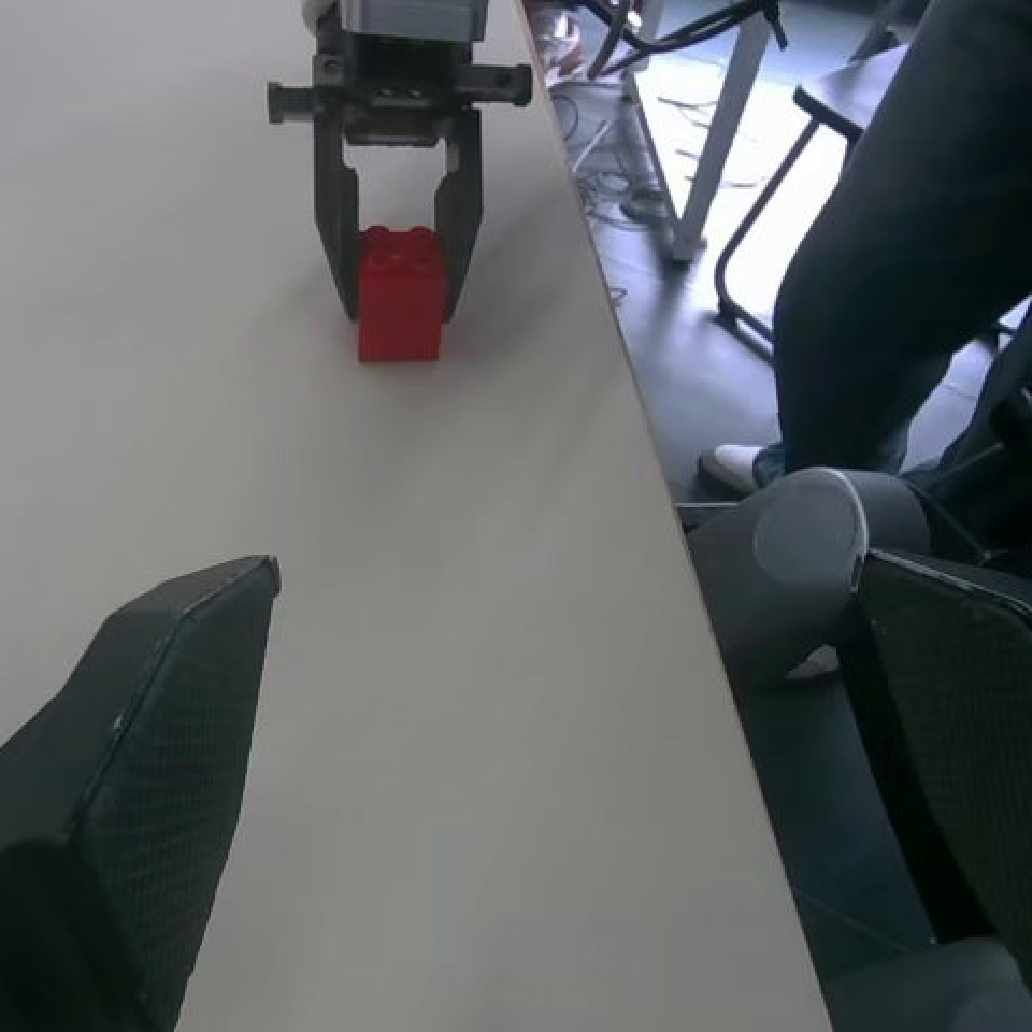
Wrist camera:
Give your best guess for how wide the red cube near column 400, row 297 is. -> 3.0 cm
